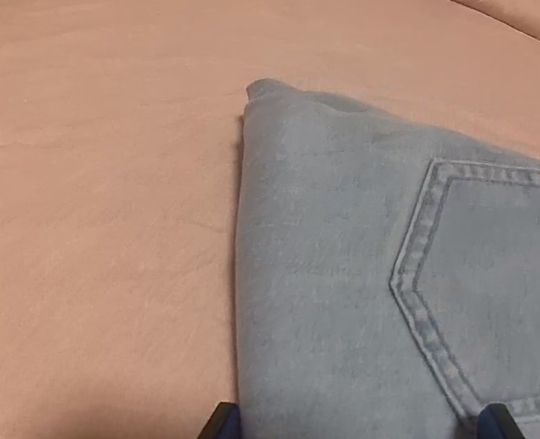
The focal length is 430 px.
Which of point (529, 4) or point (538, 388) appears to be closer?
point (538, 388)

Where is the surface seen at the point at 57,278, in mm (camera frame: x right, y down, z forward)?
(-73, 16, 132)

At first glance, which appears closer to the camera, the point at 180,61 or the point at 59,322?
the point at 59,322

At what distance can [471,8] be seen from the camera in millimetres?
495

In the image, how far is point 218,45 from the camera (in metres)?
0.26

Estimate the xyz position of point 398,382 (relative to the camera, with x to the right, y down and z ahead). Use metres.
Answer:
(0.034, 0.044, 0.106)

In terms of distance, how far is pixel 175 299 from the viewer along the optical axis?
0.439 ft

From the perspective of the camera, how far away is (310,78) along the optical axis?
0.803 feet

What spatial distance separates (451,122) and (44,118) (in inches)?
9.07

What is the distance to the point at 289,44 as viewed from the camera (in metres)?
0.28

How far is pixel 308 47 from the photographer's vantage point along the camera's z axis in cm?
27.7

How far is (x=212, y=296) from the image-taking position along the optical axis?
13.7cm

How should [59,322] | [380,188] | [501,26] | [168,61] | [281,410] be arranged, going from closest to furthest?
[281,410], [59,322], [380,188], [168,61], [501,26]

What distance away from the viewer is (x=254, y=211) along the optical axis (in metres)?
0.14

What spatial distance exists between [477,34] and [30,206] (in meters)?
0.46

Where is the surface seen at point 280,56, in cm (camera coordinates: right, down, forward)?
(0.2, -10.4, 26.0)

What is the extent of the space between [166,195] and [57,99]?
0.10 metres

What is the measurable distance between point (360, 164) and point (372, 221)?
24 millimetres

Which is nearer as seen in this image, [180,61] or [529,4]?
[180,61]

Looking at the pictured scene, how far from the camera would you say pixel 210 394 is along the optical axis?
114 millimetres

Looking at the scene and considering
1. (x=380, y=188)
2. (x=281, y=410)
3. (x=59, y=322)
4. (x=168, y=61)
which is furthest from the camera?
(x=168, y=61)

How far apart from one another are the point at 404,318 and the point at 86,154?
0.475 feet

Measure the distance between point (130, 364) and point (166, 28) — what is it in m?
0.23
